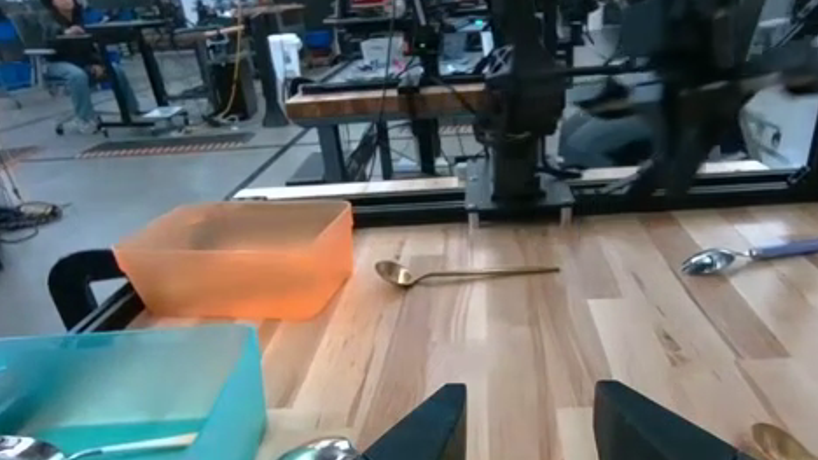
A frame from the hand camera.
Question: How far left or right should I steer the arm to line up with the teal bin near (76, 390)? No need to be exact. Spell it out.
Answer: Left by two hundred eighty-five millimetres.

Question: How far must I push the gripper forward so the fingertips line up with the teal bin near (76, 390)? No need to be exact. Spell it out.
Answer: Two hundred thirty-six millimetres.

